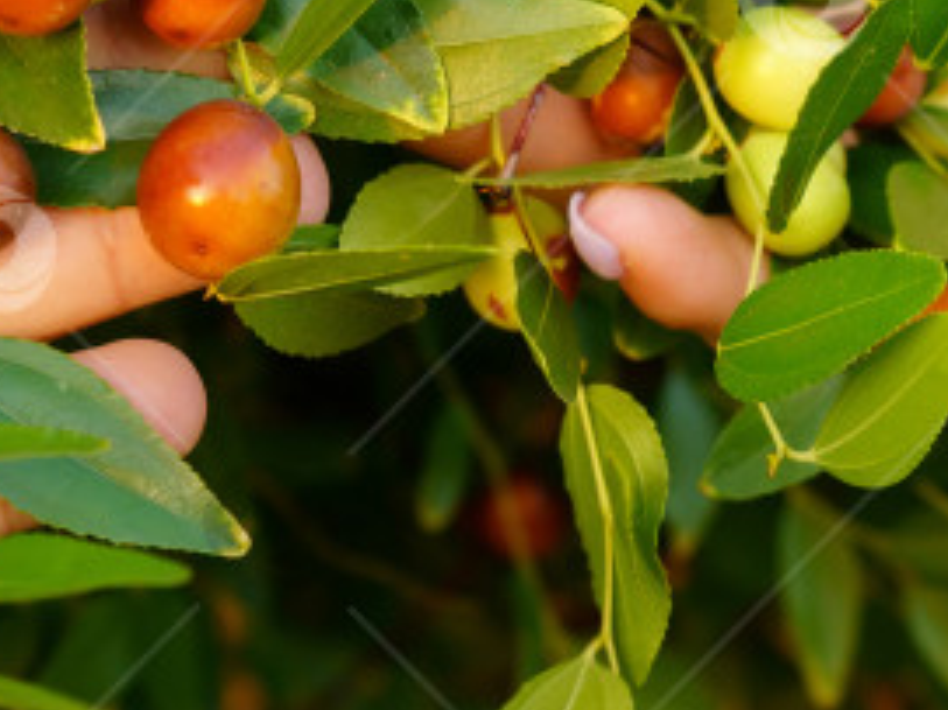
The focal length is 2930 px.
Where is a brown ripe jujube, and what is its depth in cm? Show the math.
Location: (218, 187)
Opposite edges: (187, 274), (250, 106)
Apparent size = sqrt((250 - 187)^2 + (274 - 106)^2) = 179 px
Real size ≈ 1.8 cm
Depth = focal length * real size / apparent size = 2930 * 1.8 / 179 = 29.5 cm
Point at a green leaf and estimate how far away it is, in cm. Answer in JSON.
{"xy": [78, 484], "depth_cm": 29.8}
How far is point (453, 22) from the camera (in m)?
0.30
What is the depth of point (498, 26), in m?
0.30
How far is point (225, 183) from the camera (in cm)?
30.1
